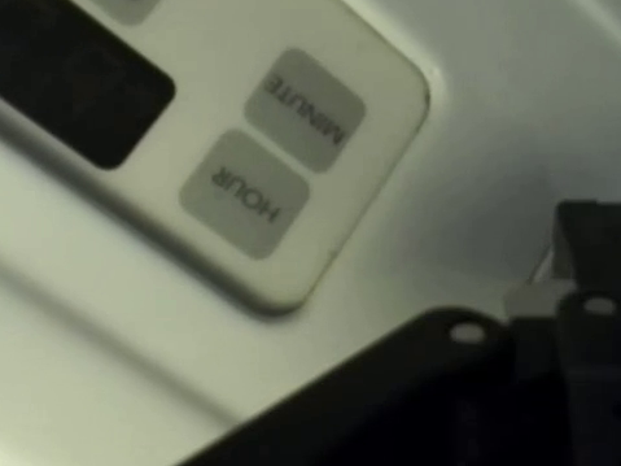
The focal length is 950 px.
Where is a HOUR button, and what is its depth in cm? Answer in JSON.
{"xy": [244, 194], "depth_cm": 15.9}
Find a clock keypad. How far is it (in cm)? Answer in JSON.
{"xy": [305, 110], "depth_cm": 16.5}
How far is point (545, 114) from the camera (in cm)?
18.7
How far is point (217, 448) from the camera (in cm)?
10.0
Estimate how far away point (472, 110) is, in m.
0.18
